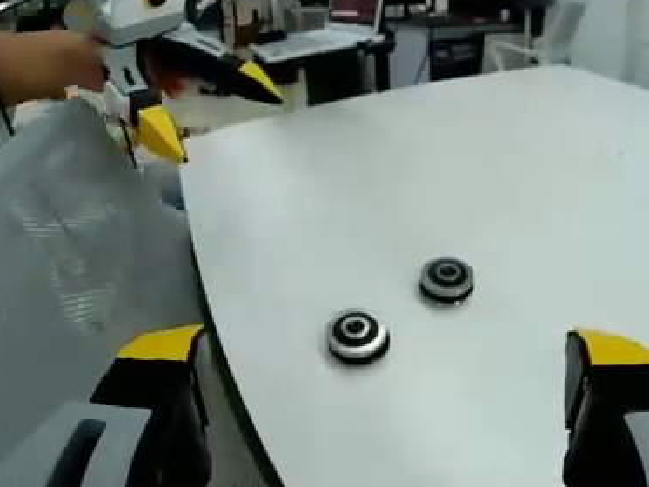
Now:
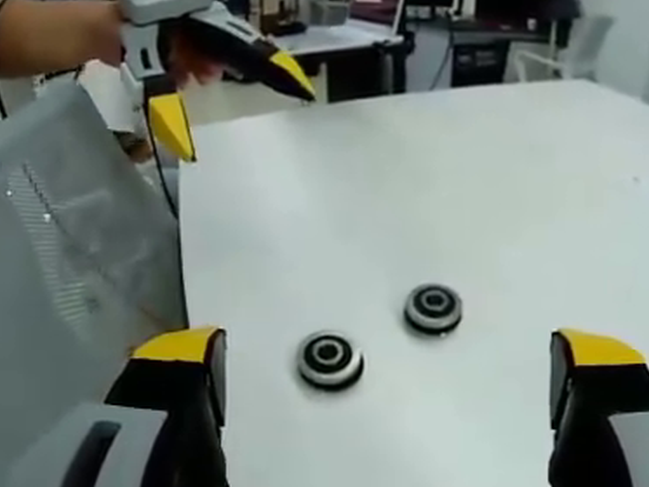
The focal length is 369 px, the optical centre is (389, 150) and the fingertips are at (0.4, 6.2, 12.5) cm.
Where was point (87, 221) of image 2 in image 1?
[98, 228]
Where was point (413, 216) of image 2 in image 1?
[414, 199]
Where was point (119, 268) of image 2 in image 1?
[133, 271]
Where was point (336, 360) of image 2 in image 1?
[363, 335]
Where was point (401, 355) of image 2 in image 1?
[420, 326]
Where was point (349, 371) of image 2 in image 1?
[376, 344]
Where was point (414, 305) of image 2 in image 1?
[429, 277]
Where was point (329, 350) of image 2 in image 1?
[356, 325]
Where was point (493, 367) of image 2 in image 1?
[508, 331]
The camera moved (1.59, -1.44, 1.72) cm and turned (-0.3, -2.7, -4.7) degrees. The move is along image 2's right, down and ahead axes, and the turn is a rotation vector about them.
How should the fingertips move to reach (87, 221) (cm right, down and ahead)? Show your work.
In image 1: (98, 228)
Lens distortion: too large to triangulate
Depth ≈ 21.6 cm
Right of the camera ≈ -23.9 cm
Down from the camera ≈ 5.6 cm
Offset = (right, down, depth) - fingertips = (-23.9, 5.6, 21.6) - (0.4, 6.2, 12.5) = (-24.3, -0.6, 9.1) cm
Between the fingers? no
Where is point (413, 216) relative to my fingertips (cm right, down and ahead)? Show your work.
In image 1: (414, 199)
Lens distortion: small
With the camera's turn undone = (414, 199) rotated by (0.3, 2.7, 4.7) degrees = (427, 200)
Shift in y = 200 - 216 = -16 px
Pixels from centre = 200 - 150 = 50 px
Depth = (focal length × move down - pixels from centre × move ahead) / shift = (369 × (-1.44) - 50 × 1.72) / (-16) = (-531.36 - 86) / (-16) = -617.36 / (-16) = 38.6 cm
Right of the camera = (x - centre x) × depth / focal length = (413 - 389) × 38.6 / 369 = 2.5 cm
Down from the camera = (y - centre y) × depth / focal length = (216 - 150) × 38.6 / 369 = 6.9 cm
Offset = (right, down, depth) - fingertips = (2.5, 6.9, 38.6) - (0.4, 6.2, 12.5) = (2.1, 0.7, 26.1) cm
Between the fingers? no
